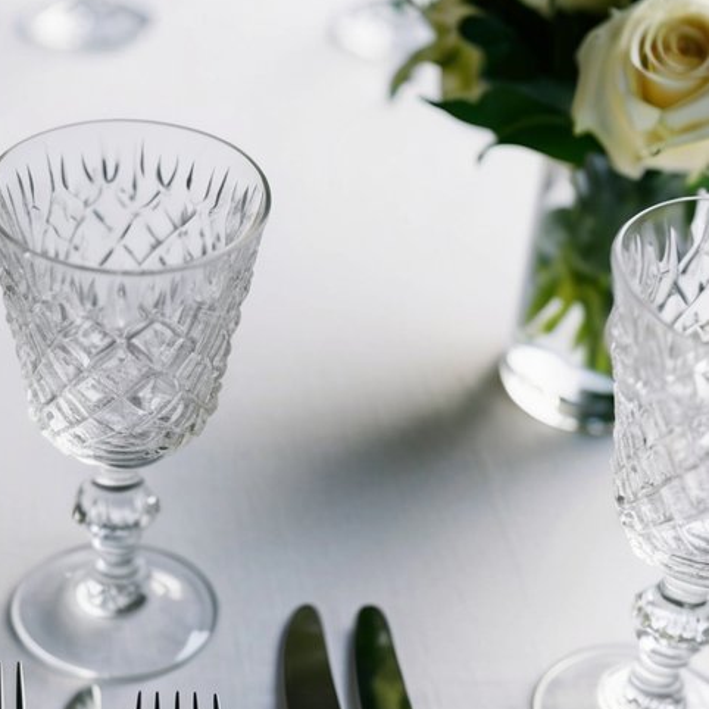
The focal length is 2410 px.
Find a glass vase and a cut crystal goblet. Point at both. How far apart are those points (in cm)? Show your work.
Glass vase: pixel (574, 294), depth: about 87.8 cm
Cut crystal goblet: pixel (122, 362), depth: about 73.3 cm
Offset in the image plane: about 17.1 cm
Depth offset = 87.8 - 73.3 = 14.5 cm
Distance = sqrt(offset in the image plane^2 + depth offset^2) = sqrt(17.1^2 + 14.5^2) = 22.4 cm
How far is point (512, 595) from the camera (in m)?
0.814
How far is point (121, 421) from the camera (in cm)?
74.9
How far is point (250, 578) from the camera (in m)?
0.817
